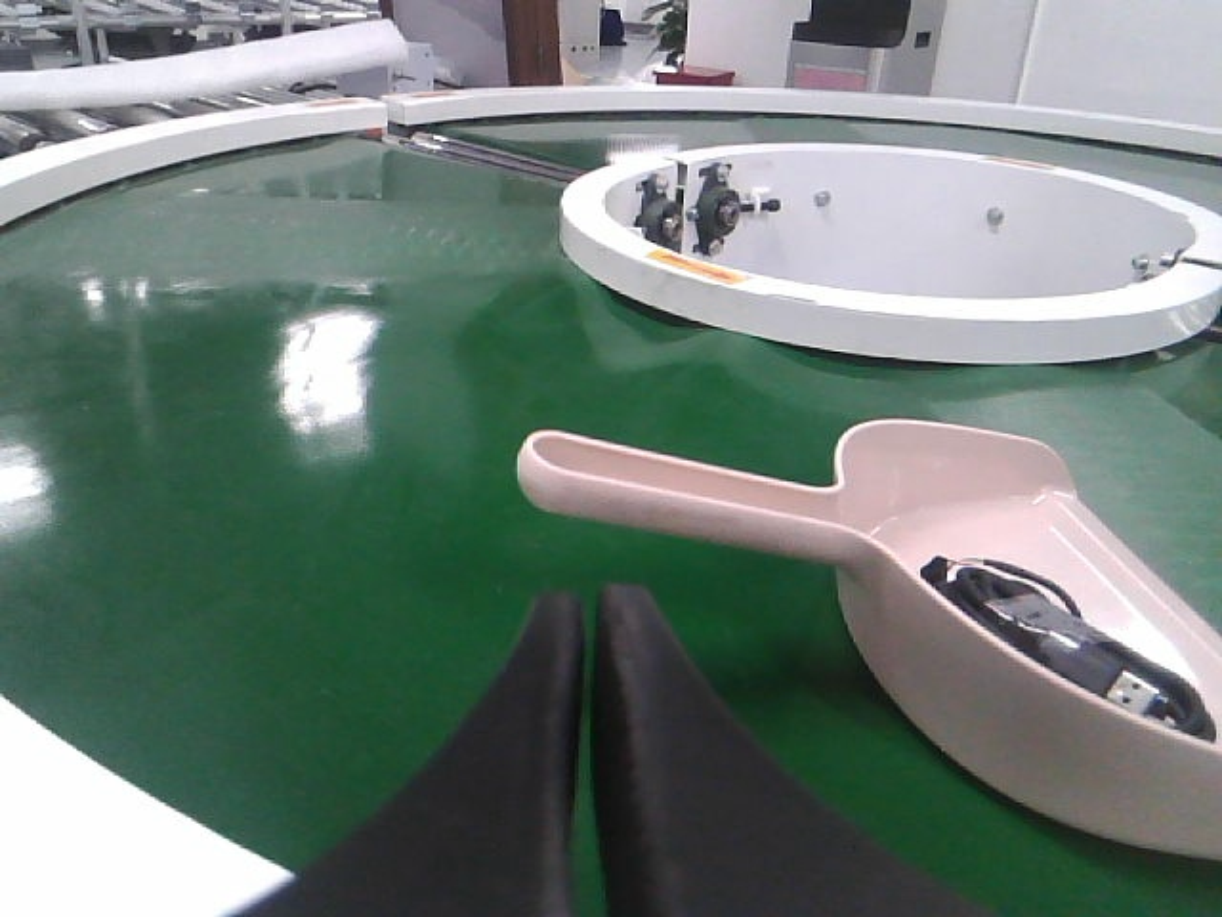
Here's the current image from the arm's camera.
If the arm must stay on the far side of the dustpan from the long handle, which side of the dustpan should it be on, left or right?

Right.

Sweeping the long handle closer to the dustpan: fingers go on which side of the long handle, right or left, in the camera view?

Left.

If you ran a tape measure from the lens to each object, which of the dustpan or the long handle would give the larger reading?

The dustpan.

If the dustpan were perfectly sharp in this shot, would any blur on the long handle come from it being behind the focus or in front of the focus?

In front of the focus.

